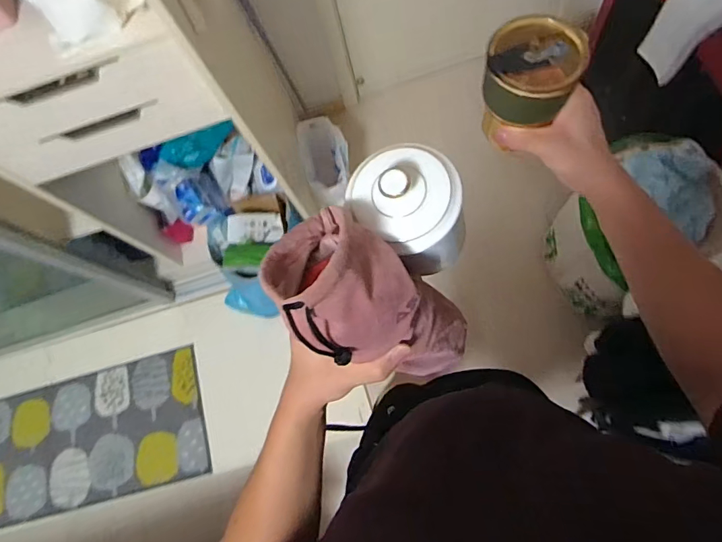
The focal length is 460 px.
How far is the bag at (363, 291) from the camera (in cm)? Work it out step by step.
Endpoints: (283, 235), (439, 375)
Actual size: about 17.3 cm
Size in the image = sqrt((439 - 283)^2 + (375 - 235)^2) = 210 px
Depth = focal length * actual size / size in the image = 460 * 17.3 / 210 = 37.9 cm
